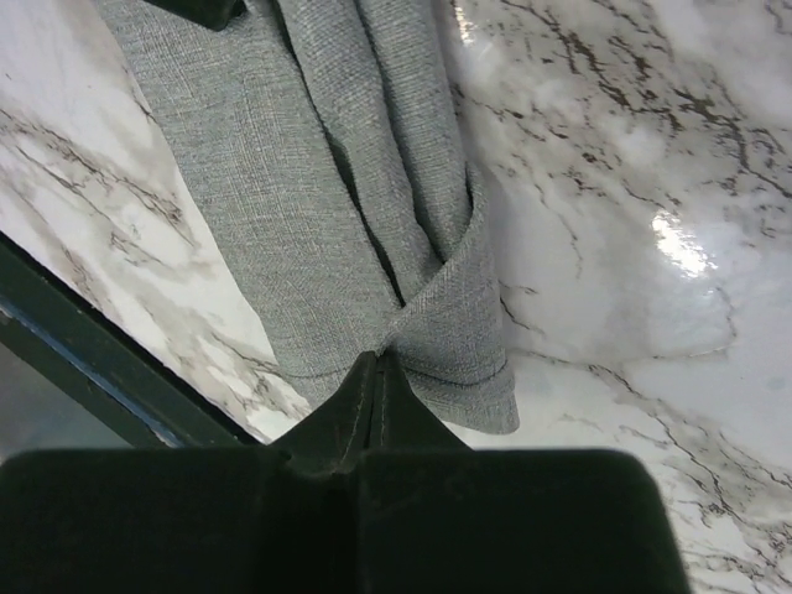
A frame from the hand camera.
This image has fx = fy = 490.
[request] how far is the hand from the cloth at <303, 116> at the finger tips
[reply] That's about 0.073 m.
